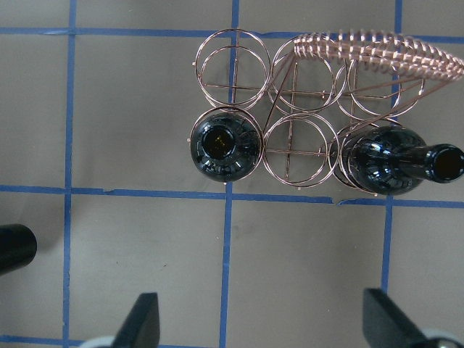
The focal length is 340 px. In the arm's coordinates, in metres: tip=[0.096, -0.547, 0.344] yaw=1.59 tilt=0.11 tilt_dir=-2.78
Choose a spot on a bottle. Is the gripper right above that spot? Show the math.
Bottle: at (387, 159)
Where the gripper would land: (251, 215)
Error right in the picture ~ 0.127 m
Error up in the picture ~ 0.072 m
Picture right, in the arm's axes = (cos(yaw), sin(yaw)) = (cos(1.59), sin(1.59)) = (-0.019, 1.000)
Picture up, in the arm's axes = (-sin(yaw), cos(yaw)) = (-1.000, -0.019)
Move = error right * picture right + error up * picture up = 0.127 * (-0.019, 1.000) + 0.072 * (-1.000, -0.019) = (-0.074, 0.126) m
Goal = tip + move = (0.096, -0.547) + (-0.074, 0.126) = (0.022, -0.421) m
Distance to move = sqrt((-0.074)**2 + 0.126**2) = 0.146 m
Lined up (within 0.02 m)? 0.146 >= 0.02, so no
